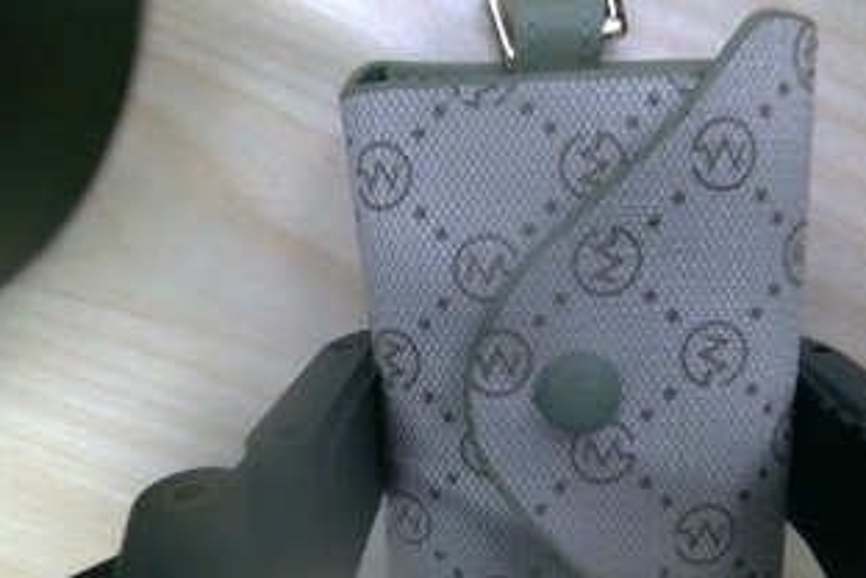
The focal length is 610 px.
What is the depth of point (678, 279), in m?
0.07
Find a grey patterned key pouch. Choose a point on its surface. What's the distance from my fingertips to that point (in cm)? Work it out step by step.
Where the fingertips would meet: at (565, 368), depth ≈ 11.2 cm
Grey patterned key pouch: at (578, 187), depth ≈ 6.7 cm
Forward = object depth − fingertip depth = 6.7 − 11.2 = -4.5 cm
Right of the fingertips ≈ -0.2 cm
Down from the fingertips ≈ -2.3 cm
Distance = √(forward² + right² + down²) = √((-4.5)² + (-0.2)² + (-2.3)²) = 5.1 cm
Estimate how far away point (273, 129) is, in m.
0.10
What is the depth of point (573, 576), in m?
0.08
